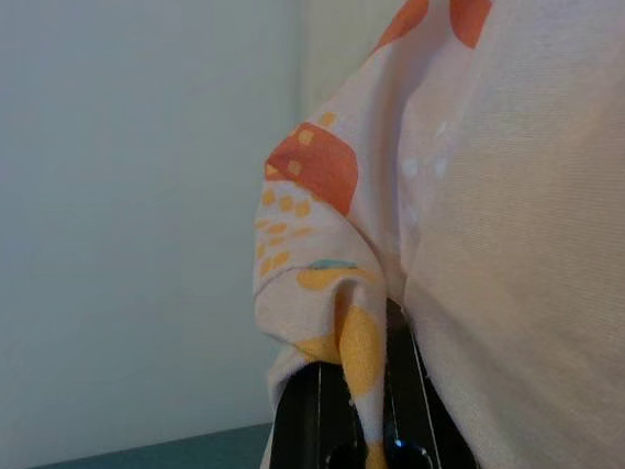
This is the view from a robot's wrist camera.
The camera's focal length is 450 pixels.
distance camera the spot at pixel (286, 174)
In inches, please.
5.0 inches, roughly.
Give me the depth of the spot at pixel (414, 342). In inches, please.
The camera is 3.1 inches from the spot at pixel (414, 342).
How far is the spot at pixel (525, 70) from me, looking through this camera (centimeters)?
Close to 7.8 centimeters.
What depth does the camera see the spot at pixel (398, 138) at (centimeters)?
Looks like 10.6 centimeters.
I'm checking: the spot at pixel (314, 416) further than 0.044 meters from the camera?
yep
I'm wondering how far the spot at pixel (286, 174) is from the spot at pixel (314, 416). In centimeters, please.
It's about 7.8 centimeters.
